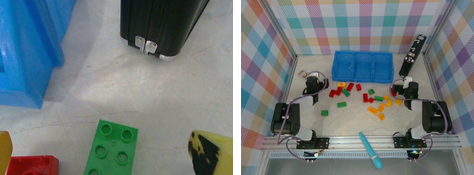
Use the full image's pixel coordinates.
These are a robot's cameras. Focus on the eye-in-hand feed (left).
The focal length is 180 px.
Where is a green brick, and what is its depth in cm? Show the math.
Location: (110, 151)
Opposite edges: (90, 150), (133, 161)
Size in the image = sqrt((133 - 90)**2 + (161 - 150)**2) = 44 px
True size ~ 3.1 cm
Distance = focal length * true size / size in the image = 180 * 3.1 / 44 = 12.7 cm
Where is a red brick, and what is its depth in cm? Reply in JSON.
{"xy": [31, 168], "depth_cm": 13.6}
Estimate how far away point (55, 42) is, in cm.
17.0
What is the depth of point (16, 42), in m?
0.11
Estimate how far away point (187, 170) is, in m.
0.14
